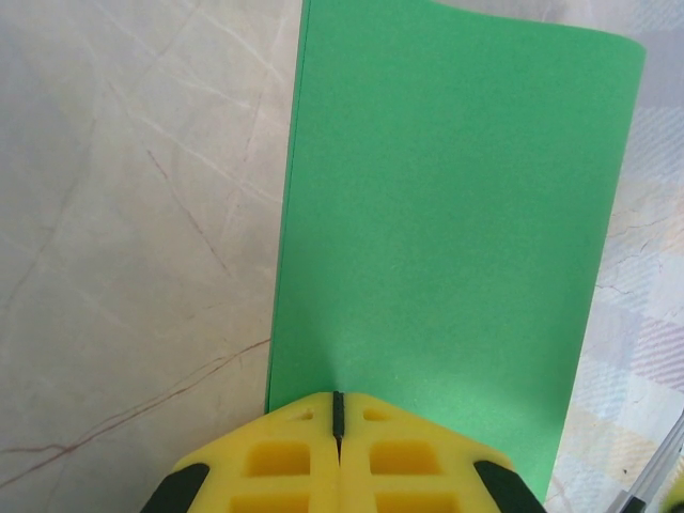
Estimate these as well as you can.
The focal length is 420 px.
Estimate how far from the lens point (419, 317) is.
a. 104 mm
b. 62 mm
a.
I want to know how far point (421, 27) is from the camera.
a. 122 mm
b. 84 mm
b.
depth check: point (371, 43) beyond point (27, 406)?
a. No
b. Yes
b.
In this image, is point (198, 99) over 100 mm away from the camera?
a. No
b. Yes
a.
